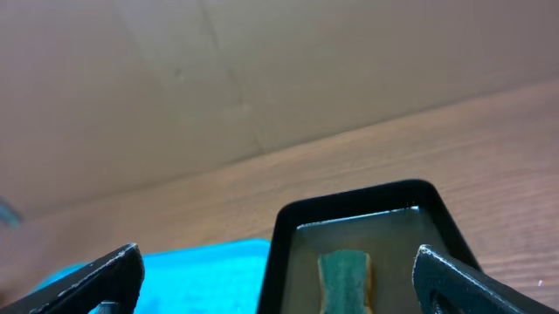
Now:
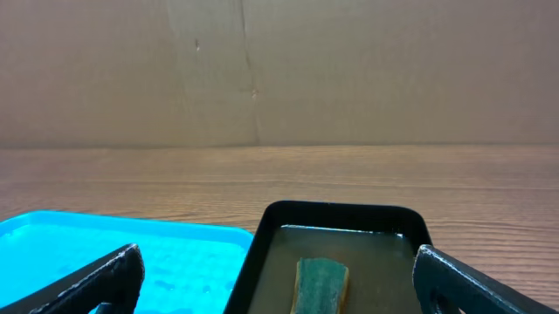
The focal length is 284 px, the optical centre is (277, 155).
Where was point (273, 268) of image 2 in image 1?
[297, 270]
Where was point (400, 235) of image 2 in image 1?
[416, 208]
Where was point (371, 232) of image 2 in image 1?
[387, 211]
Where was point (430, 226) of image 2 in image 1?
[445, 191]
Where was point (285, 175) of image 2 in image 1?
[293, 176]
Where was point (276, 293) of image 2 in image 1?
[304, 295]
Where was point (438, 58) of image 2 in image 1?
[416, 22]
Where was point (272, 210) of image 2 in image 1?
[283, 215]
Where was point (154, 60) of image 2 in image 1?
[143, 99]
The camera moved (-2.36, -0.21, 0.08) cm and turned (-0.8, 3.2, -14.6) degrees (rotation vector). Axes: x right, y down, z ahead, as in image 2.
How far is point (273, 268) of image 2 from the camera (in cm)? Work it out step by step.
In image 1: (297, 270)
Lens distortion: small
With the camera's turn undone = (297, 270) rotated by (0.8, -3.2, 14.6) degrees = (252, 265)
Shift in x = 252 - 273 = -21 px
Pixels from centre = 252 - 277 = -25 px
Depth = (focal length * move right - pixels from centre * move ahead) / shift = (284 * (-2.36) - (-25) * 0.08) / (-21) = (-670.24 - (-2)) / (-21) = -668.24 / (-21) = 31.8 cm
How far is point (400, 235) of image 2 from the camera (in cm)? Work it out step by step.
In image 1: (416, 208)
Lens distortion: small
With the camera's turn undone = (416, 208) rotated by (0.8, -3.2, 14.6) degrees = (380, 233)
Shift in x = 380 - 400 = -20 px
Pixels from centre = 380 - 277 = 103 px
Depth = (focal length * move right - pixels from centre * move ahead) / shift = (284 * (-2.36) - 103 * 0.08) / (-20) = (-670.24 - 8.24) / (-20) = -678.48 / (-20) = 33.9 cm
